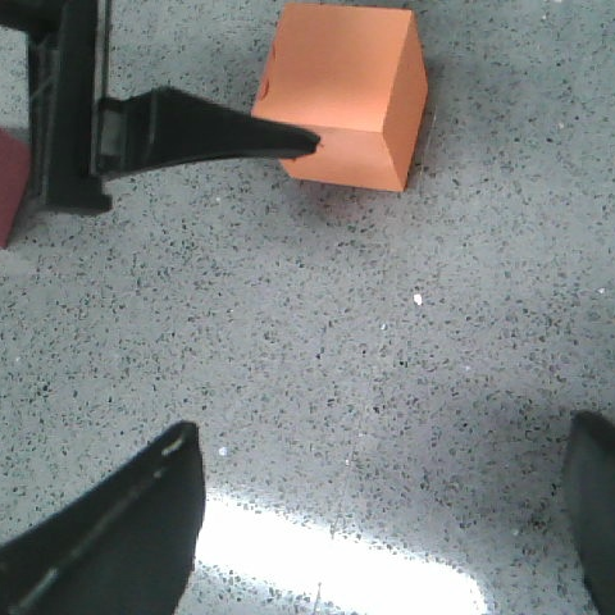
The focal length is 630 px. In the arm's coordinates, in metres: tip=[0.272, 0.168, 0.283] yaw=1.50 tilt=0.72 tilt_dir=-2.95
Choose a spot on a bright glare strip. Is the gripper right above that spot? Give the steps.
Bright glare strip: pixel (368, 579)
Where the gripper would land: (487, 489)
Gap right in the image ≈ -0.053 m
Gap up in the image ≈ -0.035 m
Image right, in the arm's axes = (cos(yaw), sin(yaw)) = (cos(1.50), sin(1.50)) = (0.071, 0.997)
Image up, in the arm's axes = (-sin(yaw), cos(yaw)) = (-0.997, 0.071)
Move = gap right × image right + gap up × image up = -0.053 × (0.071, 0.997) + (-0.035) × (-0.997, 0.071) = (0.031, -0.055) m
New position = tip + move = (0.272, 0.168) + (0.031, -0.055) = (0.303, 0.113) m
Distance to move = √(0.031² + (-0.055)²) = 0.063 m
Lined up (within 0.02 m)? 0.063 ≥ 0.02, so no
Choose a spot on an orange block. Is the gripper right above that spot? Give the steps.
Orange block: pixel (345, 76)
Where the gripper would land: (487, 489)
Gap right in the image ≈ -0.042 m
Gap up in the image ≈ 0.168 m
Image right, in the arm's axes = (cos(yaw), sin(yaw)) = (cos(1.50), sin(1.50)) = (0.071, 0.997)
Image up, in the arm's axes = (-sin(yaw), cos(yaw)) = (-0.997, 0.071)
Move = gap right × image right + gap up × image up = -0.042 × (0.071, 0.997) + 0.168 × (-0.997, 0.071) = (-0.170, -0.030) m
New position = tip + move = (0.272, 0.168) + (-0.170, -0.030) = (0.102, 0.138) m
Distance to move = √((-0.170)² + (-0.030)²) = 0.173 m
Lined up (within 0.02 m)? 0.173 ≥ 0.02, so no
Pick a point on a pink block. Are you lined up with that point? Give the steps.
Pink block: pixel (4, 156)
Where the gripper would land: (487, 489)
Gap right in the image ≈ -0.241 m
Gap up in the image ≈ 0.175 m
Image right, in the arm's axes = (cos(yaw), sin(yaw)) = (cos(1.50), sin(1.50)) = (0.071, 0.997)
Image up, in the arm's axes = (-sin(yaw), cos(yaw)) = (-0.997, 0.071)
Move = gap right × image right + gap up × image up = -0.241 × (0.071, 0.997) + 0.175 × (-0.997, 0.071) = (-0.192, -0.228) m
New position = tip + move = (0.272, 0.168) + (-0.192, -0.228) = (0.080, -0.060) m
Distance to move = √((-0.192)² + (-0.228)²) = 0.298 m
Lined up (within 0.02 m)? 0.298 ≥ 0.02, so no
